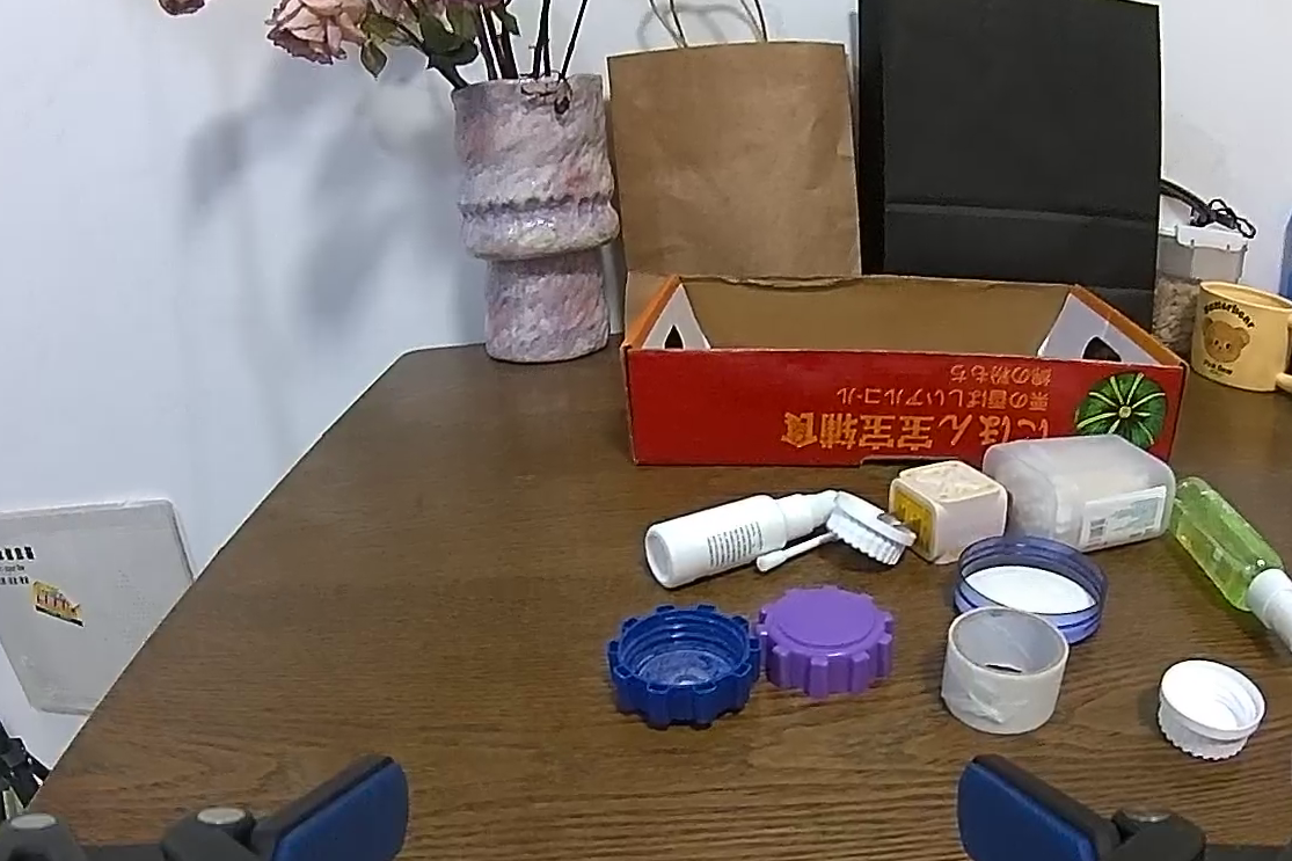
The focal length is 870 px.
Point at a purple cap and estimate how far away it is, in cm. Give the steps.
Pixel: (826, 641)
Endpoints: (762, 645), (893, 638)
Span in pixels = sqrt((893 - 762)^2 + (645 - 638)^2) = 131 px
Actual span: about 4.9 cm
Distance from the camera = focal length * actual span / span in pixels = 870 * 4.9 / 131 = 32.5 cm
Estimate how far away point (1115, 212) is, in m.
0.640
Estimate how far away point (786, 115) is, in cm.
66.4
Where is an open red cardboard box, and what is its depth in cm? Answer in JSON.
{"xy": [905, 409], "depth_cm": 47.2}
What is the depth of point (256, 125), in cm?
71.2
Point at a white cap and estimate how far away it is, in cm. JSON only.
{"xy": [1212, 710], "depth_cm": 26.3}
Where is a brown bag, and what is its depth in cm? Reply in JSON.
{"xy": [734, 160], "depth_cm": 68.2}
